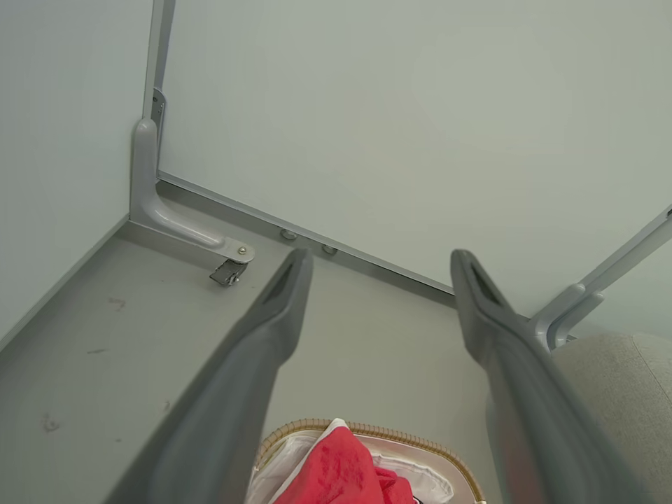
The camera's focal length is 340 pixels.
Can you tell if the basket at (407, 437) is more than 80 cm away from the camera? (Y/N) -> N
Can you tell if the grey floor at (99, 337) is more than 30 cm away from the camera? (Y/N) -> Y
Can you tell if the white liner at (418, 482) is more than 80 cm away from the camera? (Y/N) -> N
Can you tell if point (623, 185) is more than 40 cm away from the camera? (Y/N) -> Y
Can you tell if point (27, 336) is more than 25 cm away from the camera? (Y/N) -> Y
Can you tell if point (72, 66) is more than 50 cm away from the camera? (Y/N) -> N
